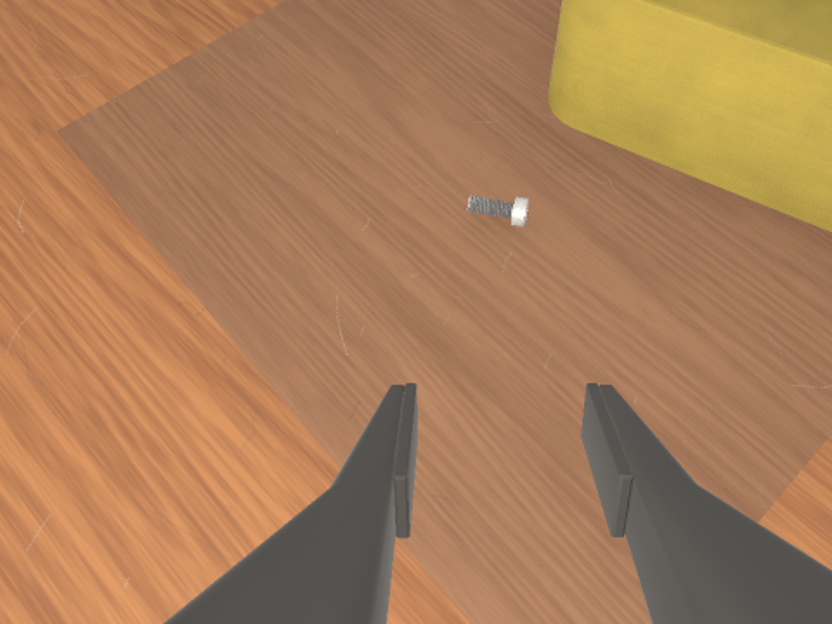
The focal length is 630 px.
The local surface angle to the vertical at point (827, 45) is 90 degrees.
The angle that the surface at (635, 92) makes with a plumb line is 0 degrees.
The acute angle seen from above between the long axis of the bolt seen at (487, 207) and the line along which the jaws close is 12 degrees.
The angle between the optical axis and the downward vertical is 27 degrees.
